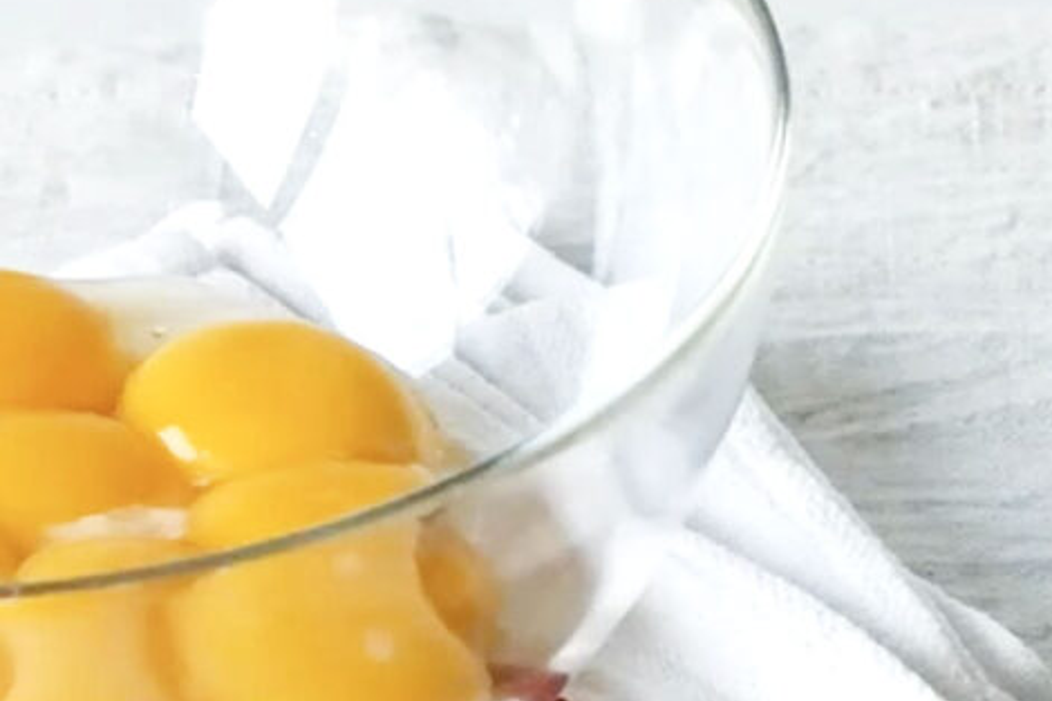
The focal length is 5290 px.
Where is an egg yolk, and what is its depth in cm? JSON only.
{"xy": [323, 657], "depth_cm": 79.2}
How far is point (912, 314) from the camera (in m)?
0.984
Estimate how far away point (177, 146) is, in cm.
97.2
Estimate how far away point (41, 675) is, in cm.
77.4
